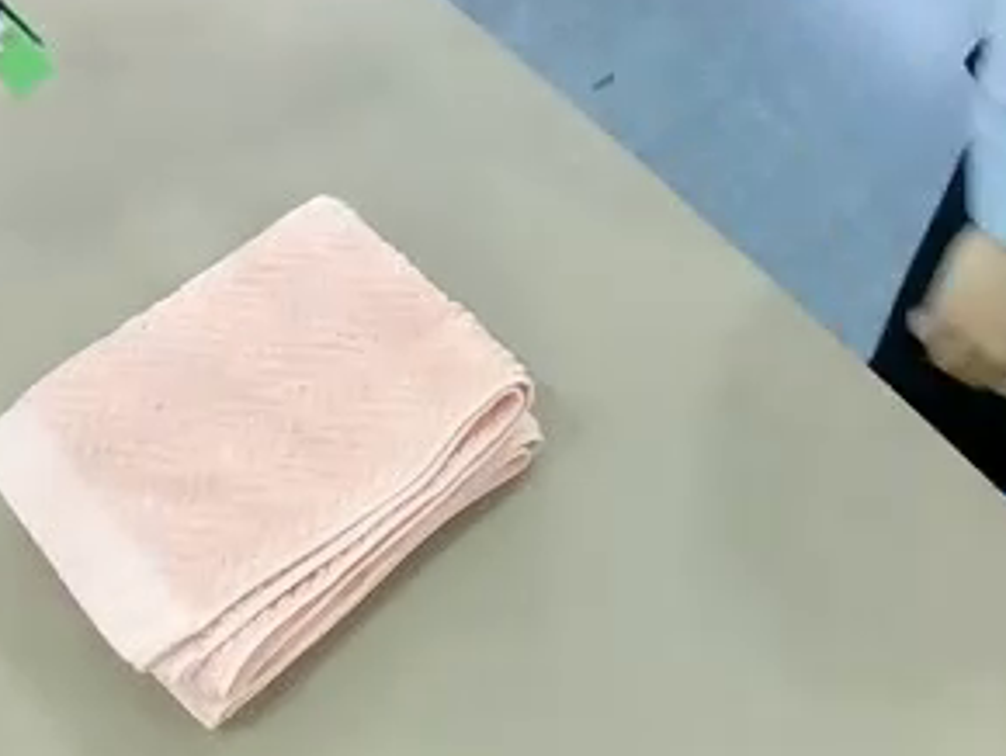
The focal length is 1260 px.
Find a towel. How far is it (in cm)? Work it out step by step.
Location: (265, 456)
Edges: (75, 598), (442, 291)
Apparent size = sqrt((442 - 75)^2 + (598 - 291)^2) = 478 px
Actual size: about 24.9 cm
Distance = focal length * actual size / apparent size = 1260 * 24.9 / 478 = 65.6 cm
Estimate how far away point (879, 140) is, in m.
1.961
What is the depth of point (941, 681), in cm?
64.6
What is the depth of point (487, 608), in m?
0.649
